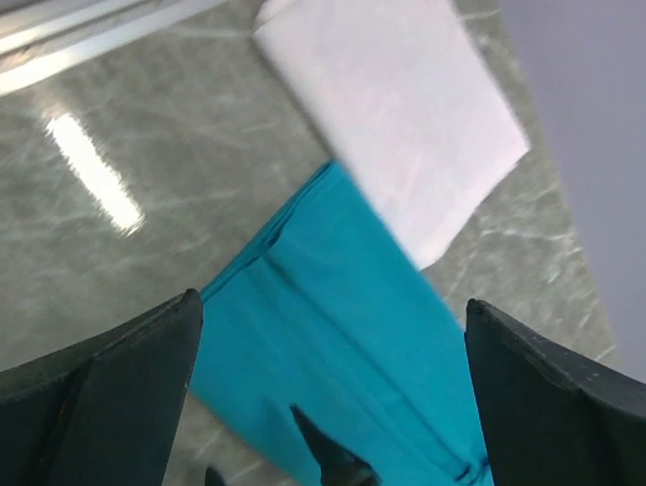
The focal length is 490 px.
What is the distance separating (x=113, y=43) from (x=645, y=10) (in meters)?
0.47

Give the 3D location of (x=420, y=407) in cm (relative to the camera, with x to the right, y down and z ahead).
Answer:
(10.2, 17.1, 50.3)

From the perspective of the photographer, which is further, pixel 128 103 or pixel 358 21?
pixel 358 21

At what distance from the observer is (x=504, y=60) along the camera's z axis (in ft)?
1.84

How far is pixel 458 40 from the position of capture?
50.3 centimetres

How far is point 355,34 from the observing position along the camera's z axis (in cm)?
43.6

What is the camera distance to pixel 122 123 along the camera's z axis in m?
0.36

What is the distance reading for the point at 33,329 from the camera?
33.7 centimetres

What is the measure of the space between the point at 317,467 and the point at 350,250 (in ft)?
0.66

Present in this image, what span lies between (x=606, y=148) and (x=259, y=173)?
1.356 feet

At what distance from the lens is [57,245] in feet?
1.12

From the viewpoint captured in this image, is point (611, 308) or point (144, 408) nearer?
point (144, 408)

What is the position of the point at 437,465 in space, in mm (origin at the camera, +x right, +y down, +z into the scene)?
(124, 240, 519)

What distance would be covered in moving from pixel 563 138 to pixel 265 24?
1.304 feet

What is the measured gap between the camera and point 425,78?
47.8cm

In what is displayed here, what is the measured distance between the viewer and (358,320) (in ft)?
1.51

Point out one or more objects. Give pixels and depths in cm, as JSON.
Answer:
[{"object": "teal t-shirt", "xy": [354, 361], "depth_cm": 46.1}, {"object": "white t-shirt", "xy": [391, 84], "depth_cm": 45.6}]

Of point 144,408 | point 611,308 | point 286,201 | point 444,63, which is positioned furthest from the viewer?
point 611,308
